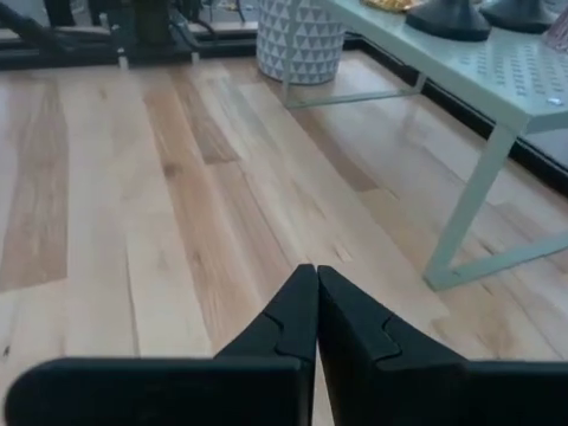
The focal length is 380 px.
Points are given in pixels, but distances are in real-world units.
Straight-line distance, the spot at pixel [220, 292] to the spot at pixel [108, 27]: 572 millimeters.
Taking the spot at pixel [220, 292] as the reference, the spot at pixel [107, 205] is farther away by 58 millimeters.
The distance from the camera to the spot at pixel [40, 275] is 278 millimeters.
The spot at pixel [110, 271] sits 287 millimeters from the camera.
